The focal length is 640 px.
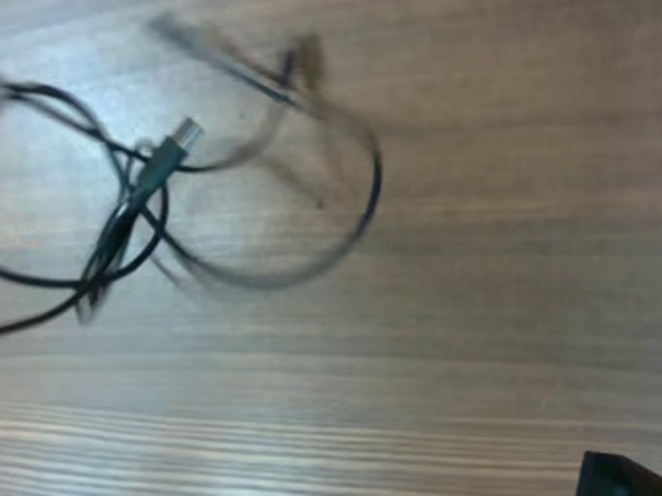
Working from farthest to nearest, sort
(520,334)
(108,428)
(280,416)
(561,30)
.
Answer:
(108,428) > (280,416) > (520,334) > (561,30)

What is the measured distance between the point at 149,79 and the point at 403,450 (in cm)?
28.6

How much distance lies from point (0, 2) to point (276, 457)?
0.36 metres

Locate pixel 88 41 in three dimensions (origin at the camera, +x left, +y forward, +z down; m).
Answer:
(0.162, 0.410, -0.137)

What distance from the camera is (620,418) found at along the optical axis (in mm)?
366

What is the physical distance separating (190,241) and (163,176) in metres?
0.05

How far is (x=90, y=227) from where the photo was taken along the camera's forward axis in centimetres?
42.8

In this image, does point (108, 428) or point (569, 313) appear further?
point (108, 428)

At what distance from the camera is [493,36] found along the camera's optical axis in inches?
13.99

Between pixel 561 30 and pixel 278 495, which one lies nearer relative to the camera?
pixel 561 30

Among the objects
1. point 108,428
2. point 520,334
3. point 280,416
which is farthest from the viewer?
point 108,428

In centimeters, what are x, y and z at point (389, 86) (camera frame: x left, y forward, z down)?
(-3.3, 37.1, -9.3)

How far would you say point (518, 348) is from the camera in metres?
0.37

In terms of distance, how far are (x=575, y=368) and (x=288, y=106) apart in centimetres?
22.6

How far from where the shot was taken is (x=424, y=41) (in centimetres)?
36.4

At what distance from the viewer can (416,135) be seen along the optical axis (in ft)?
1.22

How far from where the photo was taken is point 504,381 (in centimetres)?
37.8

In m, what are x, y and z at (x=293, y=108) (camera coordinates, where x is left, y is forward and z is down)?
(0.023, 0.385, -0.085)

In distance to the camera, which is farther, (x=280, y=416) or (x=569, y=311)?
(x=280, y=416)

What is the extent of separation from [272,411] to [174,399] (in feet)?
0.23

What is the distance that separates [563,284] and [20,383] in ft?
1.26

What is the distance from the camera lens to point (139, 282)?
42.4cm

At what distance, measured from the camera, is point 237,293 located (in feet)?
1.34
